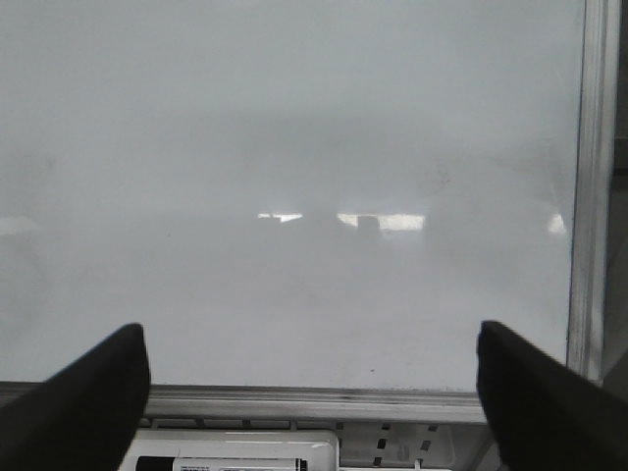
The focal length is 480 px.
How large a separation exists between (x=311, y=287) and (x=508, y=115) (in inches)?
6.04

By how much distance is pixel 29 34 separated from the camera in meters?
0.28

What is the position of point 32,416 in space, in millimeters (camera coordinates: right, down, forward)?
(-44, 30, 75)

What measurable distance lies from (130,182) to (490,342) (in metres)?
0.24

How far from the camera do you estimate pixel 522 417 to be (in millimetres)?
91

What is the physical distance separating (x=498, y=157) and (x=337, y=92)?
0.335ft

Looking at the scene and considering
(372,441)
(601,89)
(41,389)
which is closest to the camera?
(41,389)

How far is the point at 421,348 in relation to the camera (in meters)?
0.29

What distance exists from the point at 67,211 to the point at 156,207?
53 mm

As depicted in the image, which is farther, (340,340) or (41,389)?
(340,340)

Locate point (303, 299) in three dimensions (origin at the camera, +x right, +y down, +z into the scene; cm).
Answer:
(-0.9, 4.5, 29.2)

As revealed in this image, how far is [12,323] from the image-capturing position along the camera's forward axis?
0.29 m

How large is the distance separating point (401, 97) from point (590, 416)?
0.757 ft

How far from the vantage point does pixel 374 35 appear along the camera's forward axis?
27.8 centimetres

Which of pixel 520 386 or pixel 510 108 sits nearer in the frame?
pixel 520 386

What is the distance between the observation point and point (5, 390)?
0.972 feet

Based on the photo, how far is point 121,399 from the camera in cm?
9.7

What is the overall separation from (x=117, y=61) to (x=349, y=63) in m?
0.13

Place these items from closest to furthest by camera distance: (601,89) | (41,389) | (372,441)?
(41,389)
(601,89)
(372,441)

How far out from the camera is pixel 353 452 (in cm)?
45.3

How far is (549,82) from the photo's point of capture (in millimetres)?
279

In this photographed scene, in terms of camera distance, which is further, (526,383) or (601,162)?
(601,162)

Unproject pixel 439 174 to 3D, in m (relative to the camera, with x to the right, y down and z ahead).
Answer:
(0.072, -0.030, 0.284)
